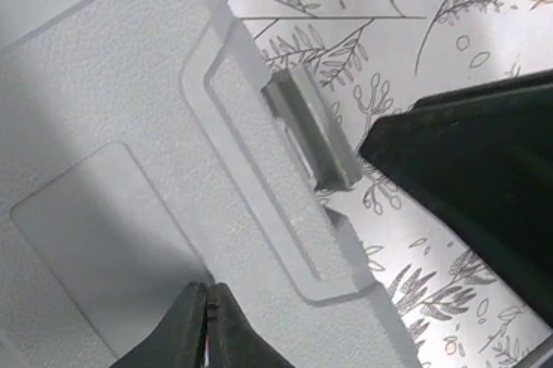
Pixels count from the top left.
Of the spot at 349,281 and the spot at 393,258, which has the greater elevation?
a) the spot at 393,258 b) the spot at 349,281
b
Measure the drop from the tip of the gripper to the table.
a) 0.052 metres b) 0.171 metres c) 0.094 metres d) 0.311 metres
a
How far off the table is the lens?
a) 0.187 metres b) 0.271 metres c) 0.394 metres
a
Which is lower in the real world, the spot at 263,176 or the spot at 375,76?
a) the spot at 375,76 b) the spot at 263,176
a
